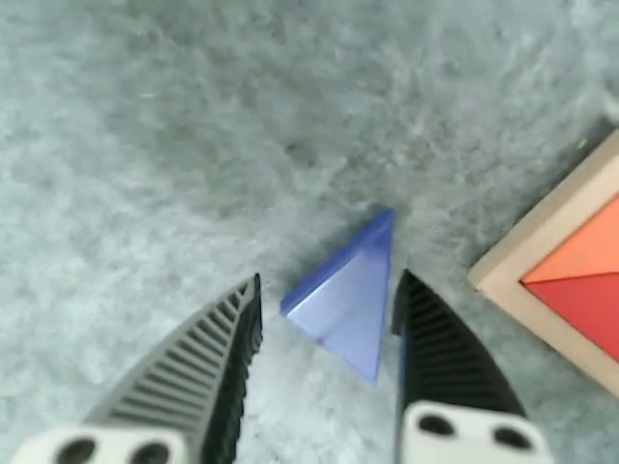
Query: Guess how far pixel [113, 183] is from the lens. Use a full sentence.
Result: From the viewpoint of this photo, pixel [113, 183] is 12.9 cm away.
Query: Guess how far pixel [330, 409] is from the lens. Use a full sentence.
Result: From the viewpoint of this photo, pixel [330, 409] is 16.9 cm away.
Query: Guess how far pixel [486, 285] is from the lens. Use a full sentence.
Result: From the viewpoint of this photo, pixel [486, 285] is 13.5 cm away.
